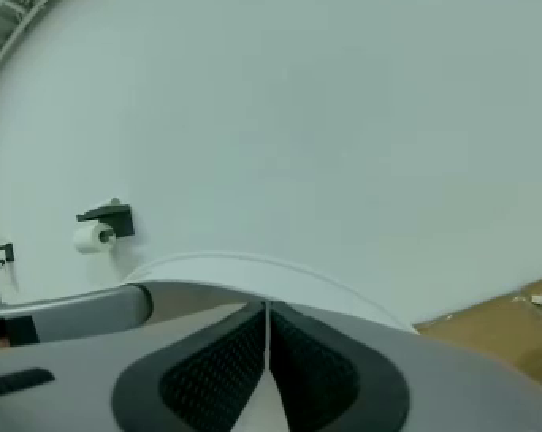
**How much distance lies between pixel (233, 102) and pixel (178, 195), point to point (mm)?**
294

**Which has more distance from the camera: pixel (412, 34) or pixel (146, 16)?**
pixel (146, 16)

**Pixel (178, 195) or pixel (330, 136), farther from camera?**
pixel (178, 195)

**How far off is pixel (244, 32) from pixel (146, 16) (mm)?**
432

